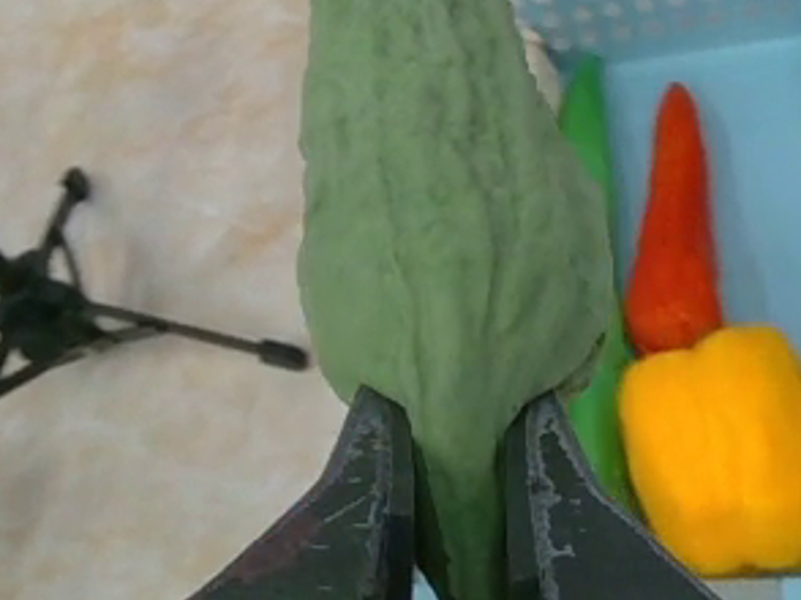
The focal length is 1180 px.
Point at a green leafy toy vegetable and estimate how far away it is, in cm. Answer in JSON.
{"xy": [450, 263], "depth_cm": 13.4}
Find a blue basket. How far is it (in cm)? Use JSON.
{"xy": [788, 31], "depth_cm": 54.3}
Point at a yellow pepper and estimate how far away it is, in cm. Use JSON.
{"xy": [717, 399], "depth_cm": 39.6}
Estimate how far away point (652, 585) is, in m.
0.085
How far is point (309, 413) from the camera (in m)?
0.525
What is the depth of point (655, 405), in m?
0.408
